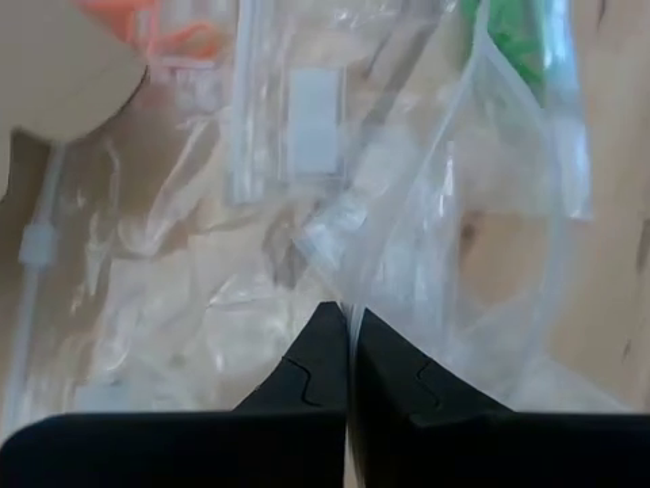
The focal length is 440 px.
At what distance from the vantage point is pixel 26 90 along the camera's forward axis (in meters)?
0.15

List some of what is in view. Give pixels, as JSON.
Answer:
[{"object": "clear bag", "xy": [412, 258]}]

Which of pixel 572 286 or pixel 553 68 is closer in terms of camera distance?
pixel 572 286

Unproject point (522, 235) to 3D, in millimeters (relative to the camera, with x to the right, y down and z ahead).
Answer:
(80, -3, 181)

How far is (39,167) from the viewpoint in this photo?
6.78 inches

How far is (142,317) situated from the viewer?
0.518 feet

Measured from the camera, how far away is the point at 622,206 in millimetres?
194

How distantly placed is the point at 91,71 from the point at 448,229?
0.486ft

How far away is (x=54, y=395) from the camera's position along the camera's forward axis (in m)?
0.15

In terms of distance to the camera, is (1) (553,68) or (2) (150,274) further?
(1) (553,68)

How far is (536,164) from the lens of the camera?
19.1cm

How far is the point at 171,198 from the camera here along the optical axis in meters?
0.17

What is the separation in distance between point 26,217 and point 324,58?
14.2cm

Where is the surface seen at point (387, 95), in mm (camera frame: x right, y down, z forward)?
(28, -65, 195)

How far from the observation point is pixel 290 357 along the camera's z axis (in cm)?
7.4

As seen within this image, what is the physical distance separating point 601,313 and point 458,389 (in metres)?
0.14

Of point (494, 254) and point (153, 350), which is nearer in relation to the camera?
point (153, 350)

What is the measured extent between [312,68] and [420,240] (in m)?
0.09
